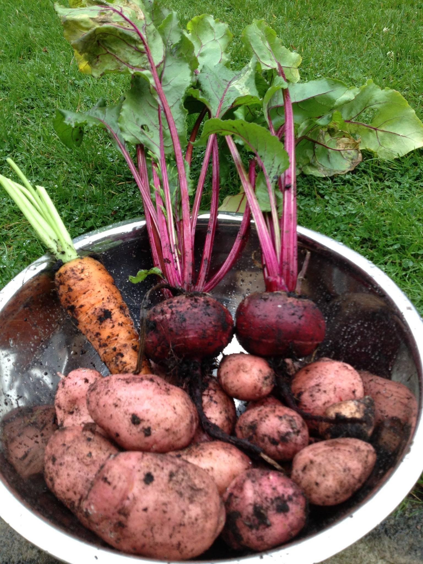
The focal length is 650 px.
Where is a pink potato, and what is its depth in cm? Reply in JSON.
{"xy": [154, 506], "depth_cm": 42.3}
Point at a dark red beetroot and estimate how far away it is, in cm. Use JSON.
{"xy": [278, 324], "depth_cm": 51.7}
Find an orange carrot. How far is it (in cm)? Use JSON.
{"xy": [100, 313], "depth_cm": 58.3}
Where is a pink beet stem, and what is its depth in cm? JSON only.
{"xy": [178, 159], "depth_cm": 59.4}
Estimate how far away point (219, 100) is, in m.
0.620
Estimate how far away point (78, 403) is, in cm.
52.5
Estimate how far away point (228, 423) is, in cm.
52.2
